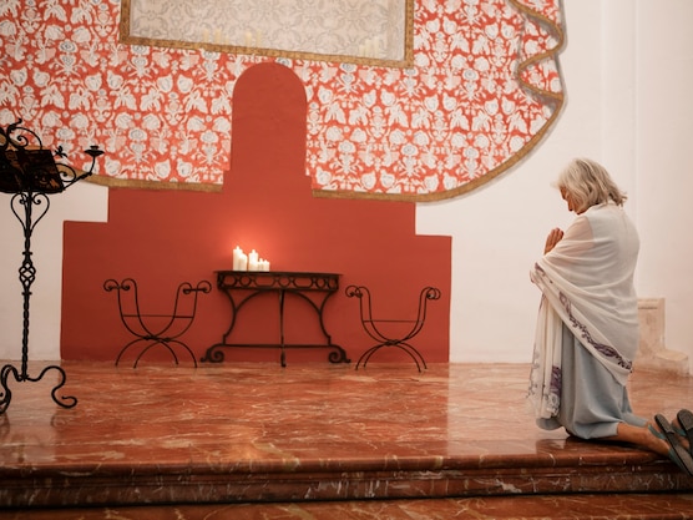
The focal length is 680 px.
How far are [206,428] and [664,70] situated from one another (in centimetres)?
497

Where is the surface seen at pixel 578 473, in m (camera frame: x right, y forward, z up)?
(0.90, 2.62, -0.83)

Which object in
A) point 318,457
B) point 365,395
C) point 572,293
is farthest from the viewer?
point 365,395

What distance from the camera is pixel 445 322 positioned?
6143mm

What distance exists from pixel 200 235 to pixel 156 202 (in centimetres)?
45

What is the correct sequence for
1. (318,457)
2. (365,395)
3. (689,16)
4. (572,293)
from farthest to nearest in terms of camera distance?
(689,16) > (365,395) > (572,293) > (318,457)

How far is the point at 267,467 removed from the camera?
2.39 m

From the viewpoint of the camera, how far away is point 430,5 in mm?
6302

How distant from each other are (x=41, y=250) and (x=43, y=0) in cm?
209

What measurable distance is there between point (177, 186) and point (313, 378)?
2.16 metres

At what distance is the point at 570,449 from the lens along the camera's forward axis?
8.95 ft

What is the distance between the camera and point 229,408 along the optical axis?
3.48 meters

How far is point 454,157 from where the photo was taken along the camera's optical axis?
20.5ft

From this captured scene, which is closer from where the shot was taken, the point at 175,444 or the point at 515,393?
the point at 175,444

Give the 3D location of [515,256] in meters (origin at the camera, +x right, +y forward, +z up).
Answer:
(1.58, 6.31, 0.03)

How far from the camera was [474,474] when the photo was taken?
2.53 meters

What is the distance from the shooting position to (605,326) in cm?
286

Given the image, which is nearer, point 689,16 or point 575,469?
point 575,469

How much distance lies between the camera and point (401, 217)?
6159 mm

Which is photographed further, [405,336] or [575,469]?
[405,336]

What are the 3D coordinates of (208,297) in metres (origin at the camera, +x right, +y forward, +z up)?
(-1.17, 5.79, -0.32)

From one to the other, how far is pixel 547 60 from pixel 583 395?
14.7ft

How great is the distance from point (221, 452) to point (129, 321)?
345 centimetres
